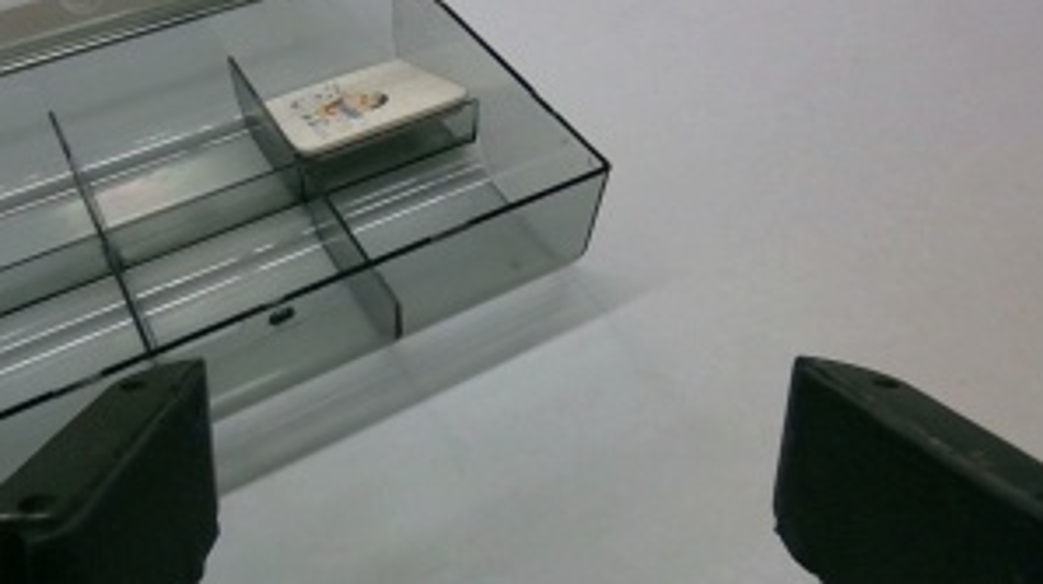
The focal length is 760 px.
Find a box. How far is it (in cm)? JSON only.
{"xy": [29, 127], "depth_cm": 23.6}
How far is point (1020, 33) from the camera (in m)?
0.326
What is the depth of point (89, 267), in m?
0.212
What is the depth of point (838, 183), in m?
0.264
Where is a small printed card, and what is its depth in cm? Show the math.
Position in the image: (379, 96)
Edge pixels: (286, 129), (442, 77)
Span in pixels = √((442 - 286)² + (129 - 77)²) = 164 px
True span ≈ 5.6 cm
Distance from the camera = focal length × true span / span in pixels = 760 × 5.6 / 164 = 26.0 cm
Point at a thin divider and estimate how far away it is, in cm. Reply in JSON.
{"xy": [82, 180], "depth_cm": 23.7}
